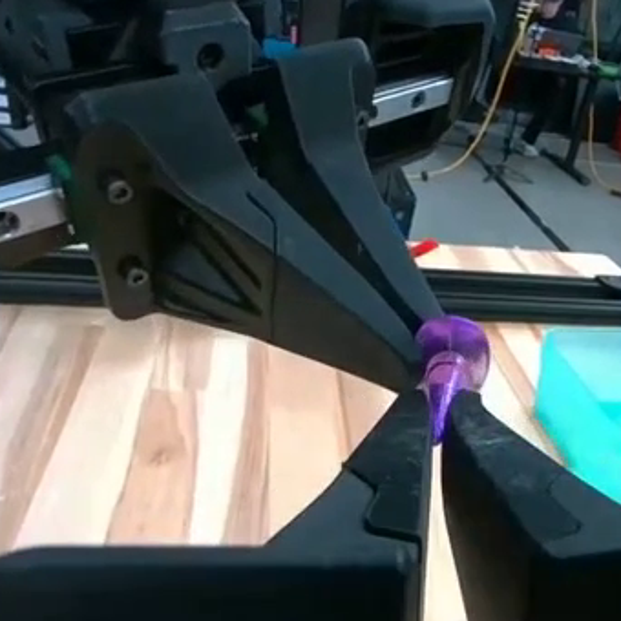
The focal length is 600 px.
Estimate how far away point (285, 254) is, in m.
0.115
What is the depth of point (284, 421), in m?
0.418
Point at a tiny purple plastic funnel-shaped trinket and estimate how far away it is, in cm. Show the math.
Pixel: (452, 336)
Edge pixels: (422, 381), (484, 376)
Size in the image = sqrt((484 - 422)**2 + (381 - 376)**2) = 62 px
Real size ~ 1.2 cm
Distance from the camera = focal length * real size / size in the image = 600 * 1.2 / 62 = 11.6 cm
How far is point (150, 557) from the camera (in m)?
0.035
